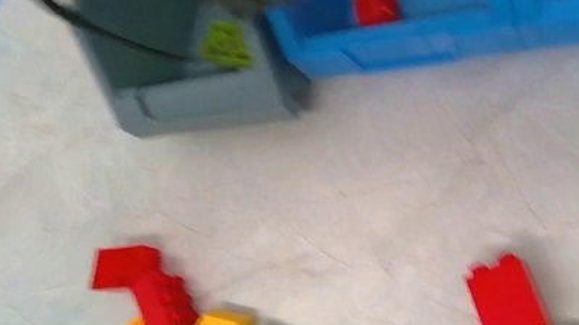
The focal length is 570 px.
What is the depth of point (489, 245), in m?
0.339
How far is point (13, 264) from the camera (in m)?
0.513
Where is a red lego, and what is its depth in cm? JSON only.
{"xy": [511, 314], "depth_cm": 29.1}
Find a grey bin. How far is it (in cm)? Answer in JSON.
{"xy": [148, 3], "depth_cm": 46.5}
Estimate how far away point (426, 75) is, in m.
0.398
